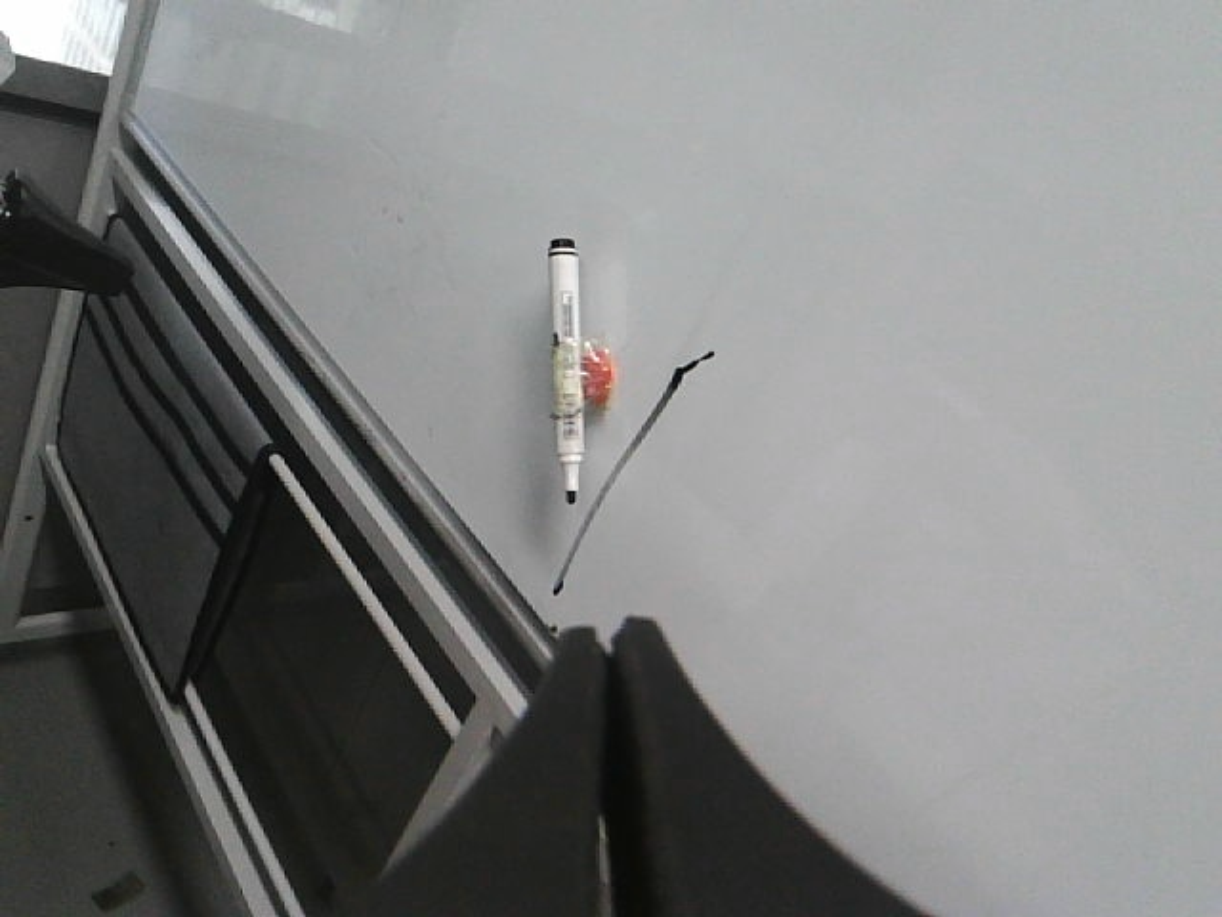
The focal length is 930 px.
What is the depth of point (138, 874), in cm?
111.4
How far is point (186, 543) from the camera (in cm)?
81.9
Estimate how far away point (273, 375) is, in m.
0.709
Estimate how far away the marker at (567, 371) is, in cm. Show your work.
Physical size ≈ 13.4 cm
Edge pixels: (562, 239), (572, 502)
Apparent size = sqrt((572 - 562)^2 + (502 - 239)^2) = 263 px
Depth = focal length * physical size / apparent size = 930 * 13.4 / 263 = 47.4 cm
